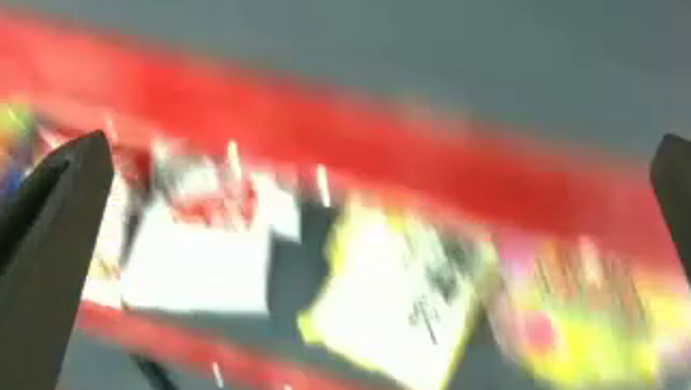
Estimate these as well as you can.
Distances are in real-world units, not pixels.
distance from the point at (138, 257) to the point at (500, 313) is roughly 0.332 metres
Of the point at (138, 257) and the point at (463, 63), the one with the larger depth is the point at (138, 257).
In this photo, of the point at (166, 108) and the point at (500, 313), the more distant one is the point at (500, 313).
